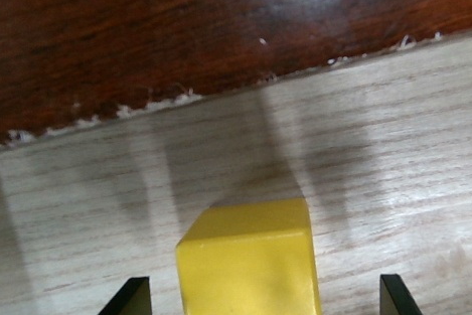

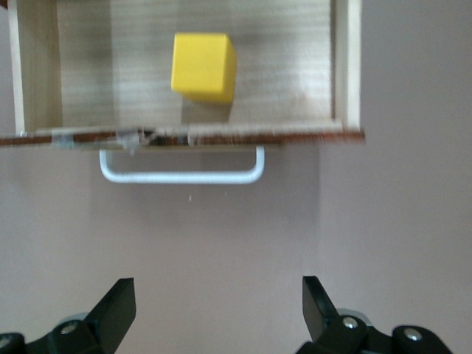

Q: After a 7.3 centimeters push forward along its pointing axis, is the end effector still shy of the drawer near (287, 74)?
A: Yes.
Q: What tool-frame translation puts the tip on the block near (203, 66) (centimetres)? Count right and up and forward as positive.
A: -1.8, 14.7, 10.4
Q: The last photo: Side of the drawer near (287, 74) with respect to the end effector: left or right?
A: right
